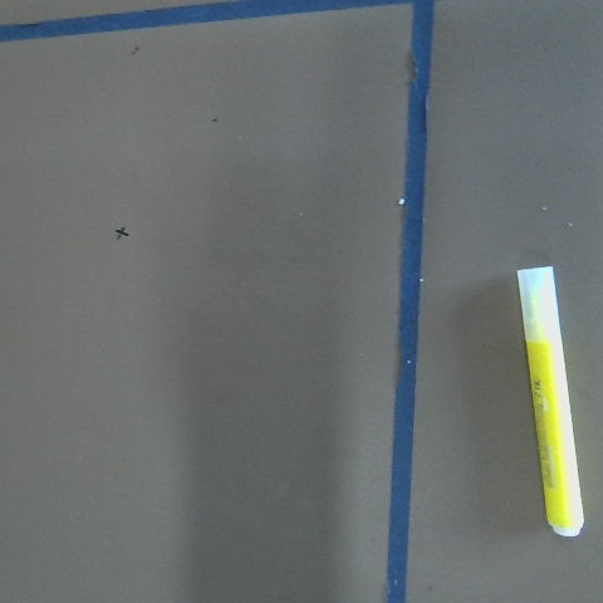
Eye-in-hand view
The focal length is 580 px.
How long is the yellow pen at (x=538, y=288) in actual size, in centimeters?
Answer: 13.3 cm or so.
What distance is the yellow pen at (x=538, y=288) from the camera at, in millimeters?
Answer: About 286 mm from the camera.
